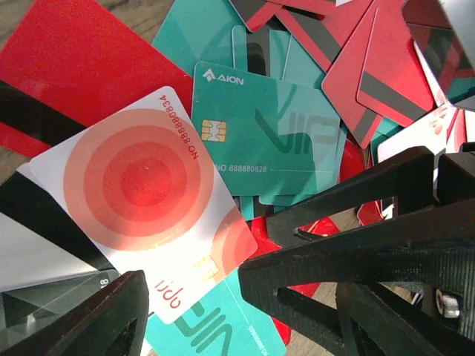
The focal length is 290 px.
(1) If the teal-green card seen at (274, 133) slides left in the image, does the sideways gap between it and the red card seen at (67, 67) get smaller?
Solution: yes
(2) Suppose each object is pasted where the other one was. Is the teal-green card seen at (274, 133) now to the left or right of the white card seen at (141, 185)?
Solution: left
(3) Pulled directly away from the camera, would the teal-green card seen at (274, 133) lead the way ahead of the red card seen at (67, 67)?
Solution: yes
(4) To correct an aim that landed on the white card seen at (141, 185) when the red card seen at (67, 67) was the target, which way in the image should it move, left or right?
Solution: left
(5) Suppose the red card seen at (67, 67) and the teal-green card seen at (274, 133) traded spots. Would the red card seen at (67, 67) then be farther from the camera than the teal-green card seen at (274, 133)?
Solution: yes
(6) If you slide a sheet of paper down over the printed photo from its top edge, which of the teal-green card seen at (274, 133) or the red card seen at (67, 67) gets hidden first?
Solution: the red card
